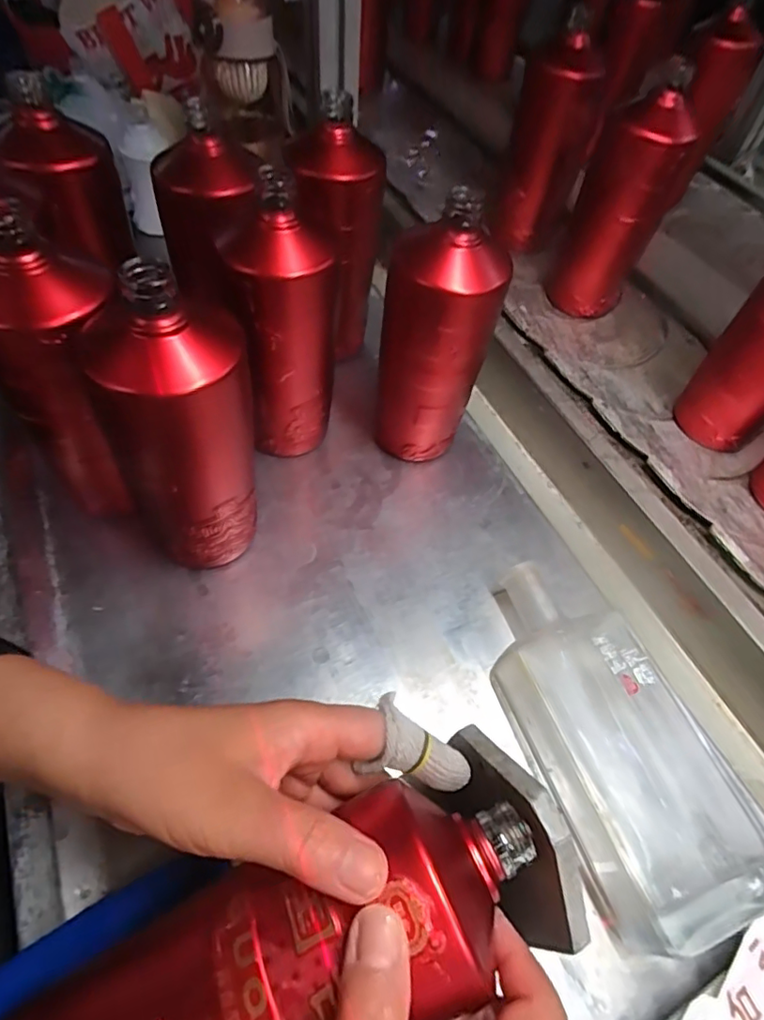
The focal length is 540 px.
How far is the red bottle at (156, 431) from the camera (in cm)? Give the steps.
Endpoints: (122, 264), (240, 558)
Real size ≈ 19.3 cm
Apparent size = √((240 − 122)² + (558 − 264)²) = 317 px
Depth = focal length × real size / apparent size = 540 × 19.3 / 317 = 32.9 cm
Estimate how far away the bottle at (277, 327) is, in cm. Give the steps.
Endpoints: (262, 168), (314, 447)
Real size ≈ 20.6 cm
Apparent size = √((314 − 262)² + (447 − 168)²) = 284 px
Depth = focal length × real size / apparent size = 540 × 20.6 / 284 = 39.2 cm
